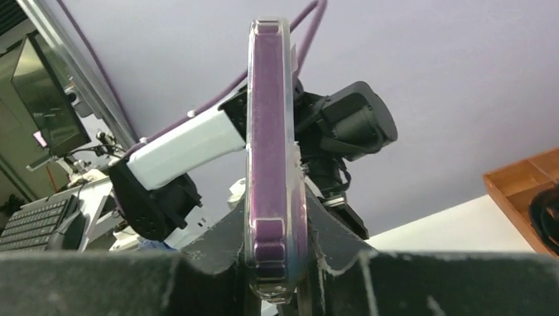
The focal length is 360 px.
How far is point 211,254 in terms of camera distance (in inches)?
3.01

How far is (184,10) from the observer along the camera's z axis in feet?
2.28

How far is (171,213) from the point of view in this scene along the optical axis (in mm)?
504

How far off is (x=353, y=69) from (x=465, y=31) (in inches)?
8.63

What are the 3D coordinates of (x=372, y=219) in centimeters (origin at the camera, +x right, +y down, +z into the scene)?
(22.3, 14.7, 85.9)

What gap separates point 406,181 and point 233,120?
55.3 cm

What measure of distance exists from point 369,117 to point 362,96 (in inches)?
0.82

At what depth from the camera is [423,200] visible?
82.5cm

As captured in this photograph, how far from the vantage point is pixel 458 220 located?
72.0 cm

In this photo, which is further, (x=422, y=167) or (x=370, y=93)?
(x=422, y=167)

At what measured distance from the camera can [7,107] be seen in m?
4.41

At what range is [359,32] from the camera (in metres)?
0.68

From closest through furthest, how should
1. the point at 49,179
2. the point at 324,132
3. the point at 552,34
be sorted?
the point at 324,132
the point at 552,34
the point at 49,179

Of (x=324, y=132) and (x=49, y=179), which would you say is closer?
(x=324, y=132)

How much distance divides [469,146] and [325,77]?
13.59 inches

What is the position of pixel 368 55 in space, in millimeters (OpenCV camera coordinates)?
(178, -203, 700)

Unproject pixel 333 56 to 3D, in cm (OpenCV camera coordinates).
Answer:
(10.8, -20.3, 70.8)

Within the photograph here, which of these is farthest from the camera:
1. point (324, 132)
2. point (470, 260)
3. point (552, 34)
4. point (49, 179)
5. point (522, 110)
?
point (49, 179)

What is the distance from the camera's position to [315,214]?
10.8cm

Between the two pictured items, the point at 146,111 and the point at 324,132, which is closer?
the point at 324,132

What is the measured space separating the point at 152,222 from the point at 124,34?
0.44 metres

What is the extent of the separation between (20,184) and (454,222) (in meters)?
5.47

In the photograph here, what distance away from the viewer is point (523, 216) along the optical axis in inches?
24.59
